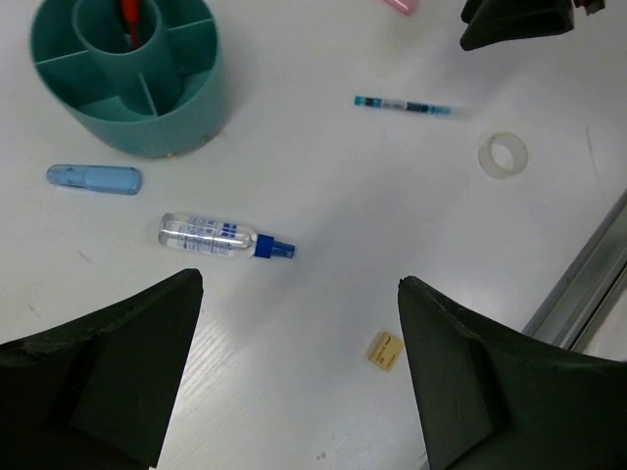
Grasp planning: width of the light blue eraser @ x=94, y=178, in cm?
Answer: 2.5 centimetres.
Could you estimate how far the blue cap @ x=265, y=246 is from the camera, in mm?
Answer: 371 millimetres.
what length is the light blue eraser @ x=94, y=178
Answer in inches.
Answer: 3.5 inches.
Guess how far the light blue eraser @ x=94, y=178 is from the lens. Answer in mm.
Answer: 370 millimetres.
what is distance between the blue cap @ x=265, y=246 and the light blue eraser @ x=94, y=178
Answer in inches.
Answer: 7.0 inches.
